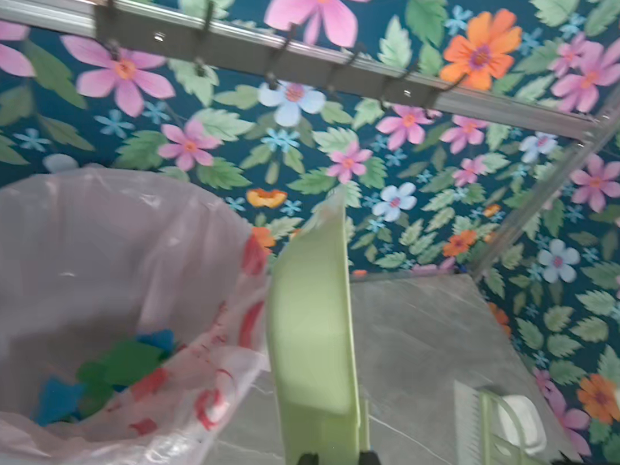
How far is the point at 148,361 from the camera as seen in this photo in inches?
18.56

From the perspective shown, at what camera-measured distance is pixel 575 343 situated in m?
0.73

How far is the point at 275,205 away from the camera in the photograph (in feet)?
2.07

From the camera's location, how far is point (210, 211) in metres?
0.41

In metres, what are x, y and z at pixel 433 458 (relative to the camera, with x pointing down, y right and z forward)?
(0.346, 0.201, 0.581)

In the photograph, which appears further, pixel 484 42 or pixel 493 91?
pixel 493 91

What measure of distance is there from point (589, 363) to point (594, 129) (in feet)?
1.42

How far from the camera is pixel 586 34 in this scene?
55.3 centimetres

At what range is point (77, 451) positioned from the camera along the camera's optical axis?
0.24 metres

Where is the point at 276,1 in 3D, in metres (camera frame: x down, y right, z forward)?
(-0.227, -0.034, 0.424)

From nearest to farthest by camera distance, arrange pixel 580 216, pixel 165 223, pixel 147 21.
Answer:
pixel 147 21 < pixel 165 223 < pixel 580 216

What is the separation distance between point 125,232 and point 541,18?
0.59 m

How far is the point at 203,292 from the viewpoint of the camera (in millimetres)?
452

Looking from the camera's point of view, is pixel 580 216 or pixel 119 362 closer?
pixel 119 362

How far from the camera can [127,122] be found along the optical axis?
47.6 centimetres

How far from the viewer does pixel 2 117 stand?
1.433ft

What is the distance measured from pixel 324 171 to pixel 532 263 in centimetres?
55.7

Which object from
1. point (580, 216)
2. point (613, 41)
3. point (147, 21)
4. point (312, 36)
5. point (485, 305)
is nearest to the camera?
point (147, 21)

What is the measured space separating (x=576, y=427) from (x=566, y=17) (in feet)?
2.38

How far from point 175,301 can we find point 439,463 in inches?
18.67

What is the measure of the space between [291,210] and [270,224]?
4.2 centimetres

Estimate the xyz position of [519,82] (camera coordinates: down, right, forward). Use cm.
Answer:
(-21.9, 33.1, 58.4)

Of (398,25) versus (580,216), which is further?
(580,216)
